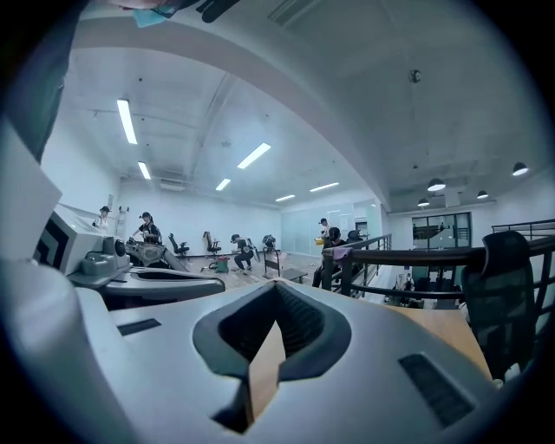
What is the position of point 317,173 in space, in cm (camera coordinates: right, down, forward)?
(168.8, -194.4, 531.9)

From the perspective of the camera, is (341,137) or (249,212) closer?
(341,137)

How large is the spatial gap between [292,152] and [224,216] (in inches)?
162.27

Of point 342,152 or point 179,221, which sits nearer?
point 342,152

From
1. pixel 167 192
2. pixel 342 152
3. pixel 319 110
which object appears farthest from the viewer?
pixel 167 192

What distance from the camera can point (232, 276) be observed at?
333.2 cm

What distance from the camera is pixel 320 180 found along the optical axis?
5.539m

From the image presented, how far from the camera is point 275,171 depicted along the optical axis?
5.033 m

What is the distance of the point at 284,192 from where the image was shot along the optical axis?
22.445 ft

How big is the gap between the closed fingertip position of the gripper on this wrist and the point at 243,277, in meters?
3.678

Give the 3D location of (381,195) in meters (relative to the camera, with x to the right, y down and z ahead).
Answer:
(3.087, -0.703, 3.274)

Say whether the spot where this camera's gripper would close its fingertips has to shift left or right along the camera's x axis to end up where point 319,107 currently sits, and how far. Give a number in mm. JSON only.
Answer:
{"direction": "right", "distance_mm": 377}

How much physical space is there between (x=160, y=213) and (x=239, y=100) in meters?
5.183

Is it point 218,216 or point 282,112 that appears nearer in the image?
point 282,112

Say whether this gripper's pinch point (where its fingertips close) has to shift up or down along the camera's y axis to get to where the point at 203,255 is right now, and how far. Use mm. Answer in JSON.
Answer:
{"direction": "down", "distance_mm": 1559}

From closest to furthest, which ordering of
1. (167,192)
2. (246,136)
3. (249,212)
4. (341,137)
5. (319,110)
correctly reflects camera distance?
(319,110) < (341,137) < (246,136) < (167,192) < (249,212)

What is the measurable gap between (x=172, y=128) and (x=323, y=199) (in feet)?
19.961

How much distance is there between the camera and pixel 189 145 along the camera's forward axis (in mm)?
3001

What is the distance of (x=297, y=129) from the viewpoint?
9.670 ft

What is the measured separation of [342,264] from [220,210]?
233.25 inches

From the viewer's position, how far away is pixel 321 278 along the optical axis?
1952mm

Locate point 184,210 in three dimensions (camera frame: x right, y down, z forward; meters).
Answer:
(-4.066, -0.380, 4.929)

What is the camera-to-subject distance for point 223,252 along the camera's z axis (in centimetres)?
569.3

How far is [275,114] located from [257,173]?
2865 millimetres

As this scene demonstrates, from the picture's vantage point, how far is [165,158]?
3.274 m

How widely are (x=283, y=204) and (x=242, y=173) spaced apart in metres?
2.786

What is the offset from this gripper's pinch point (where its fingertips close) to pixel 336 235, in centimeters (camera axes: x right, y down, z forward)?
(96.2, 21.5, 191.6)
